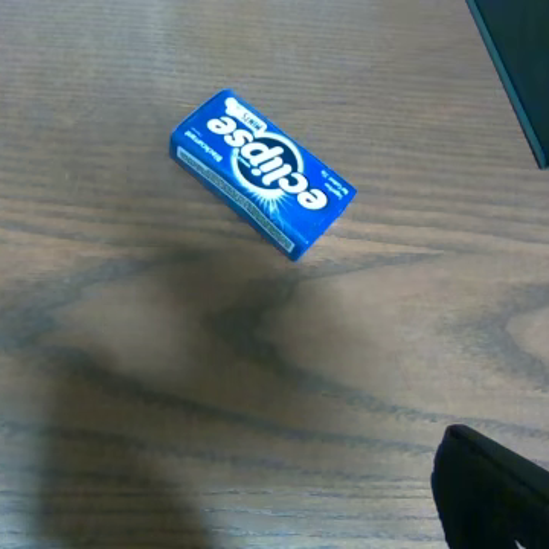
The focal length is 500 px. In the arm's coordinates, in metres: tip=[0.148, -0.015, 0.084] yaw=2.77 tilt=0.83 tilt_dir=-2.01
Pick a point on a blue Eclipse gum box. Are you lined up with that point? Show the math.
Blue Eclipse gum box: at (258, 170)
Going straight down, the gripper lands at: (181, 460)
Error right in the image ≈ 0.029 m
Error up in the image ≈ 0.115 m
Image right, in the arm's axes = (cos(yaw), sin(yaw)) = (cos(2.77), sin(2.77)) = (-0.932, 0.363)
Image up, in the arm's axes = (-sin(yaw), cos(yaw)) = (-0.363, -0.932)
Move = error right × image right + error up × image up = 0.029 × (-0.932, 0.363) + 0.115 × (-0.363, -0.932) = (-0.069, -0.097) m
New position = tip + move = (0.148, -0.015) + (-0.069, -0.097) = (0.079, -0.112) m
Length of the move = √((-0.069)² + (-0.097)²) = 0.119 m
Lined up (within 0.02 m)? 0.119 ≥ 0.02, so no
